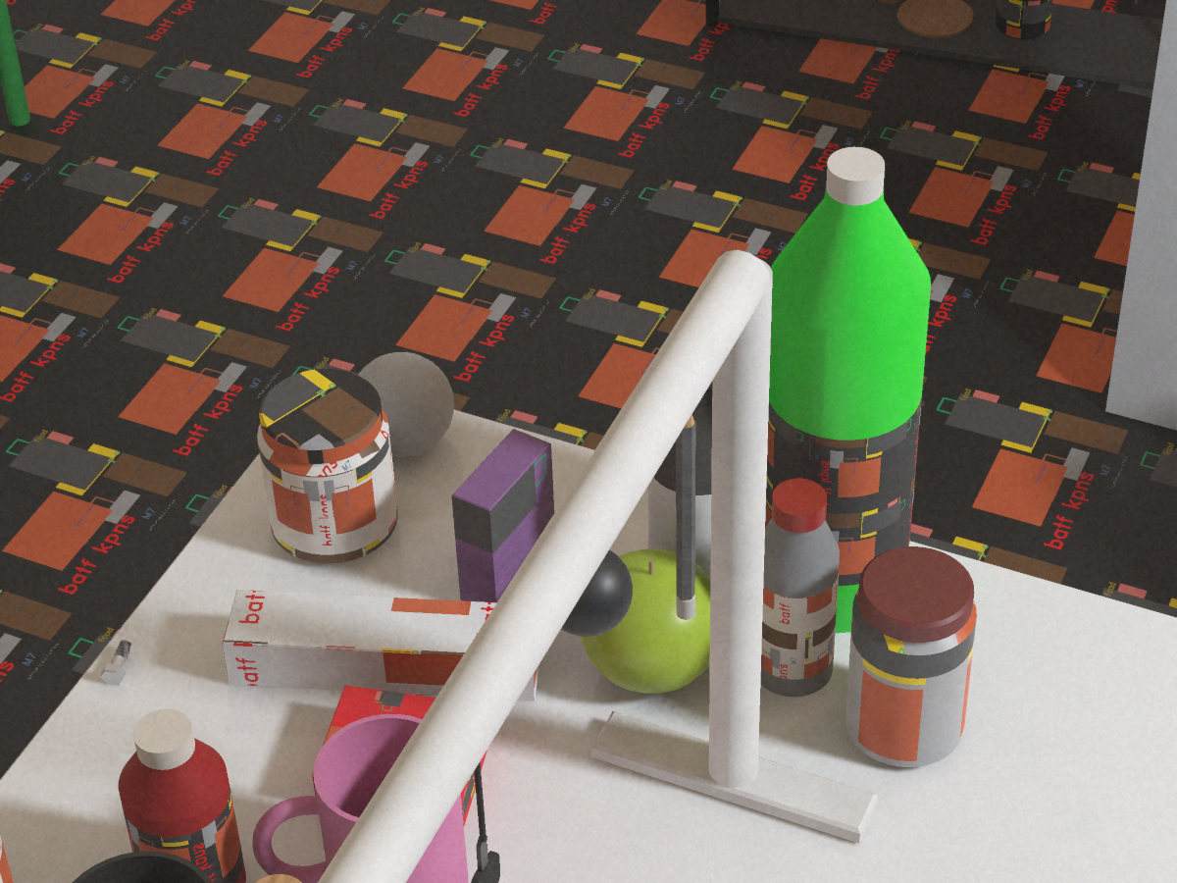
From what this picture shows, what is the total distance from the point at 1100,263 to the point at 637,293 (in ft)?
1.85

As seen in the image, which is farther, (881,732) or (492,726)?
(881,732)

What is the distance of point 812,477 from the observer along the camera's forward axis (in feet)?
4.74

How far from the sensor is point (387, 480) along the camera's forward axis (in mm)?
1560

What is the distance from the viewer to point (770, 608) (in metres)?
1.45

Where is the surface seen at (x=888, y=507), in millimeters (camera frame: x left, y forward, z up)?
(-171, 1466, -38)

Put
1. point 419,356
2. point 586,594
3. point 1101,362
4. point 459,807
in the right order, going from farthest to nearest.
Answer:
1. point 1101,362
2. point 419,356
3. point 459,807
4. point 586,594

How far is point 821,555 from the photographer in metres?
1.42

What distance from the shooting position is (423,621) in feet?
4.89

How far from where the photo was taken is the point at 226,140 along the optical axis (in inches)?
132.19

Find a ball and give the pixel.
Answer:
[411,400]

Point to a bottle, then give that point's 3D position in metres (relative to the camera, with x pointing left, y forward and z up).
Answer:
[798,592], at (-0.117, 1.429, -0.084)

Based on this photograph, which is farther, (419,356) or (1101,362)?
(1101,362)

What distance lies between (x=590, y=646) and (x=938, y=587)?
20.6 centimetres

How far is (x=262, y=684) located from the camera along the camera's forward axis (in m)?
1.50

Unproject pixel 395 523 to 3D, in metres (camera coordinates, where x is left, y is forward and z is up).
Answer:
(0.119, 1.592, -0.051)

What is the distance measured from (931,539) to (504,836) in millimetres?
1430

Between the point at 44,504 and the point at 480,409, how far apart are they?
0.50m

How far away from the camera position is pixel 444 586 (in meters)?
1.56
